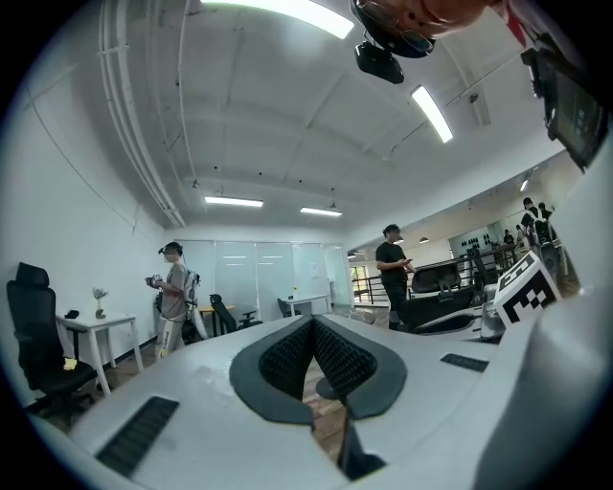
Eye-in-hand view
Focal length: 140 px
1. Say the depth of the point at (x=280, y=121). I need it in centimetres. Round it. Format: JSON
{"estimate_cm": 211}
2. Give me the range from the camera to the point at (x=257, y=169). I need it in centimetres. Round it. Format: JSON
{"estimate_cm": 315}
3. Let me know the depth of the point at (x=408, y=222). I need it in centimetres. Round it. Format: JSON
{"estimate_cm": 335}
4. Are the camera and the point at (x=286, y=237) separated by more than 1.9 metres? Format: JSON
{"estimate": true}
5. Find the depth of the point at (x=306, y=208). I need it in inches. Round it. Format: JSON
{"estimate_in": 138}
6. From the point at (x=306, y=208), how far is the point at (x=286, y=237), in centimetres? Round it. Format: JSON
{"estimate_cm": 133}
